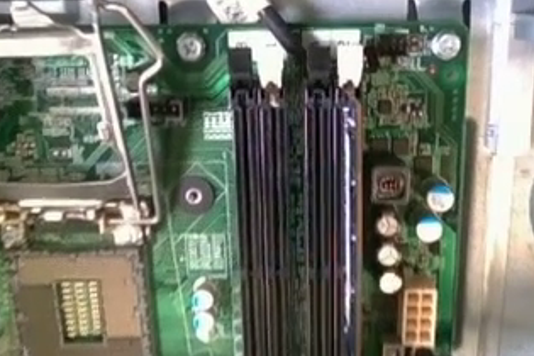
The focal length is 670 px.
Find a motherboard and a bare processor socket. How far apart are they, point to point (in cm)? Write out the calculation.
Motherboard: at (77, 187), depth ≈ 19.1 cm
Bare processor socket: at (77, 304), depth ≈ 20.9 cm
Gap across the image ≈ 3.7 cm
Depth gap = 20.9 - 19.1 = 1.8 cm
Straight-line distance = √(gap across the image² + depth gap²) = √(3.7² + 1.8²) = 4.1 cm
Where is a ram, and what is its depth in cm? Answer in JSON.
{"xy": [350, 289], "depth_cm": 19.0}
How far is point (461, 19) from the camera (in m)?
0.20
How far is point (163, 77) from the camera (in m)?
0.19
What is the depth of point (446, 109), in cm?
19.5
